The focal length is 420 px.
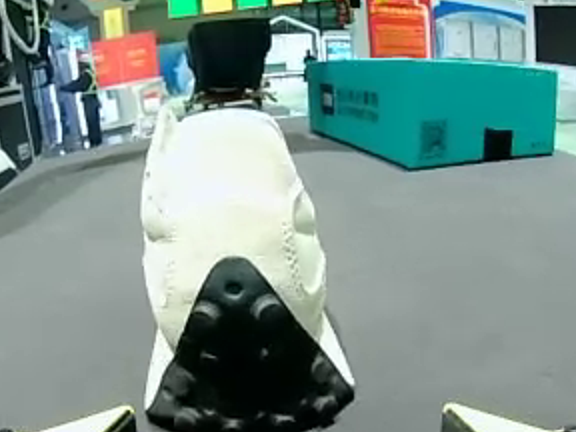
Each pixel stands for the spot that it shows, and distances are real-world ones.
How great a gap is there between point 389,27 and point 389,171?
7.245 meters

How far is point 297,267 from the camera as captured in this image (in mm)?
148

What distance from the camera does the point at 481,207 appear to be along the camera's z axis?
38.3cm

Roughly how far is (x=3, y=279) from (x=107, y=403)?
21.9cm

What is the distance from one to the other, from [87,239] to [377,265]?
0.275 m

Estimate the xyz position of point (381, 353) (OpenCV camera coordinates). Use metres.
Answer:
(0.047, 0.068, 0.201)

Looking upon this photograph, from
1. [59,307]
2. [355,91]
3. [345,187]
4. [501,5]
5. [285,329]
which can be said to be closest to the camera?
[285,329]

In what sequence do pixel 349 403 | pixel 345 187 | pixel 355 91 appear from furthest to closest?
pixel 355 91
pixel 345 187
pixel 349 403

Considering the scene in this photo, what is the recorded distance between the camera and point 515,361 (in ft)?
0.591

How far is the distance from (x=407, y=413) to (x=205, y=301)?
99mm

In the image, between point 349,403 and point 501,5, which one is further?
point 501,5

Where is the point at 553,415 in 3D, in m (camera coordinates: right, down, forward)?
(0.116, 0.083, 0.143)

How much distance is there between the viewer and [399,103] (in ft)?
1.679

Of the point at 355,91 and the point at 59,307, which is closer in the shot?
the point at 59,307

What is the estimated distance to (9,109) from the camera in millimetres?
2139

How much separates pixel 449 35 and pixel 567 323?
7.782 m

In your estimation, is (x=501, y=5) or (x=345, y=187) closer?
(x=345, y=187)

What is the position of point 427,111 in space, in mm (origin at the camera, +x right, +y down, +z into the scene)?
(170, -133, 497)

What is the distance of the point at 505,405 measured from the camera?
0.155 m

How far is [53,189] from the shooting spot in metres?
0.611

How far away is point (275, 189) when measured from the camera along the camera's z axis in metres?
0.150

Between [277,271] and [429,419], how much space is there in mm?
91

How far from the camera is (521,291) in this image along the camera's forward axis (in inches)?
9.46
